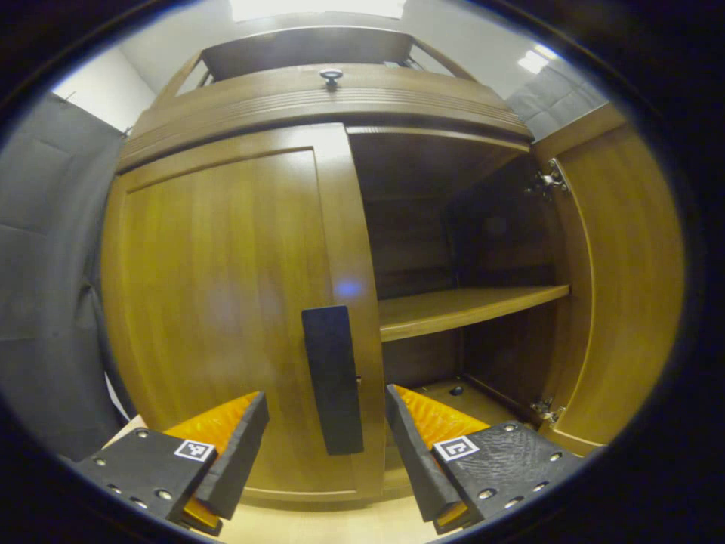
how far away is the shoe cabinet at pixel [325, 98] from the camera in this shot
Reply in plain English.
The shoe cabinet at pixel [325, 98] sits 10.0 cm from the camera.
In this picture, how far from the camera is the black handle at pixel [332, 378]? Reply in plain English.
From the viewpoint of this photo, the black handle at pixel [332, 378] is 9.1 cm away.
